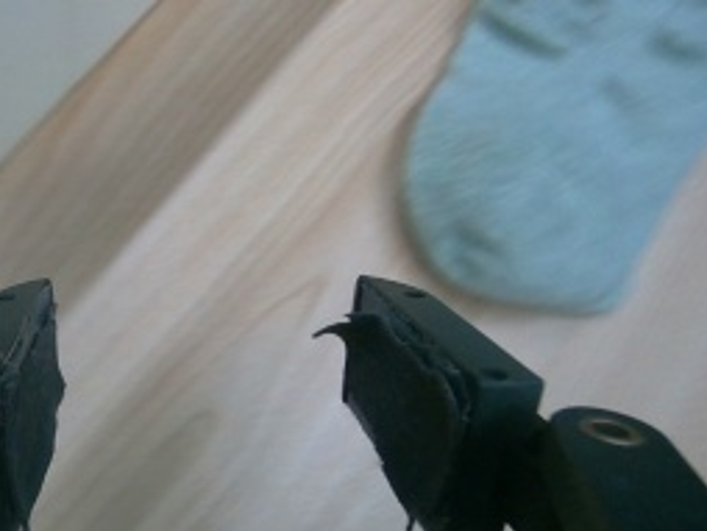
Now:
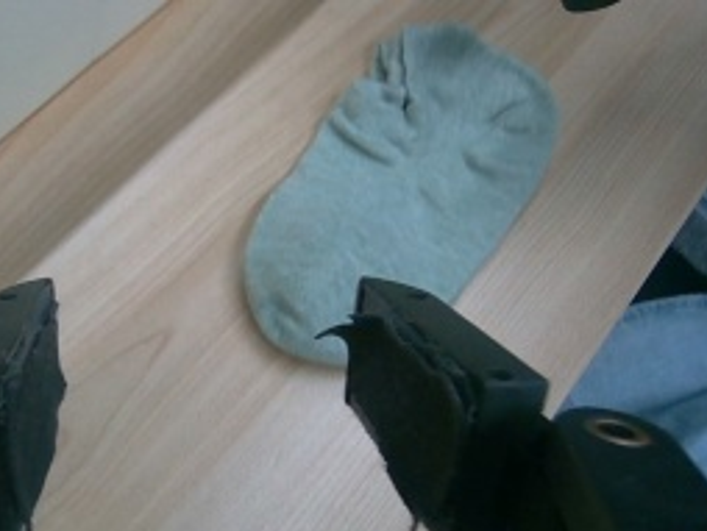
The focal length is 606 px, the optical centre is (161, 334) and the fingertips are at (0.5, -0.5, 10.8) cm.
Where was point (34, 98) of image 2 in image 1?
[129, 13]
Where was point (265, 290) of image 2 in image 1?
[440, 219]
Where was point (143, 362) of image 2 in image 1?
[295, 320]
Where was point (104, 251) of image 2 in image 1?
[229, 192]
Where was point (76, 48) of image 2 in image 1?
out of view
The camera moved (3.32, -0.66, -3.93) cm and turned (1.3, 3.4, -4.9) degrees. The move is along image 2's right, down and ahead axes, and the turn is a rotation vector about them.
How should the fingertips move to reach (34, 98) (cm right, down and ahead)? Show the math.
Match in image 1: (129, 13)
Lens distortion: small
With the camera's turn undone = (129, 13) rotated by (-1.3, -3.4, 4.9) degrees = (120, 26)
Shift in x = 120 - 34 = 86 px
Pixels from centre = 120 - 161 = -41 px
Depth = (focal length · move right - pixels from centre · move ahead) / shift = (606 · 3.32 - (-41) · (-3.93)) / 86 = (2011.92 - 161.13) / 86 = 1850.79 / 86 = 21.5 cm
Right of the camera = (x - centre x) · depth / focal length = (34 - 161) · 21.5 / 606 = -4.5 cm
Down from the camera = (y - centre y) · depth / focal length = (98 - 334) · 21.5 / 606 = -8.4 cm
From the fingertips = (right, down, depth) - fingertips = (-4.5, -8.4, 21.5) - (0.5, -0.5, 10.8) = (-5.0, -7.9, 10.7) cm
Between the fingers? no
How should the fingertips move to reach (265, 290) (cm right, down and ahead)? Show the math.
Match in image 1: (440, 219)
Lens distortion: small
With the camera's turn undone = (440, 219) rotated by (-1.3, -3.4, 4.9) degrees = (405, 258)
Shift in x = 405 - 265 = 140 px
Pixels from centre = 405 - 161 = 244 px
Depth = (focal length · move right - pixels from centre · move ahead) / shift = (606 · 3.32 - 244 · (-3.93)) / 140 = (2011.92 - (-958.92)) / 140 = 2970.84 / 140 = 21.2 cm
Right of the camera = (x - centre x) · depth / focal length = (265 - 161) · 21.2 / 606 = 3.6 cm
Down from the camera = (y - centre y) · depth / focal length = (290 - 334) · 21.2 / 606 = -1.5 cm
From the fingertips = (right, down, depth) - fingertips = (3.6, -1.5, 21.2) - (0.5, -0.5, 10.8) = (3.1, -1.0, 10.4) cm
Between the fingers? no
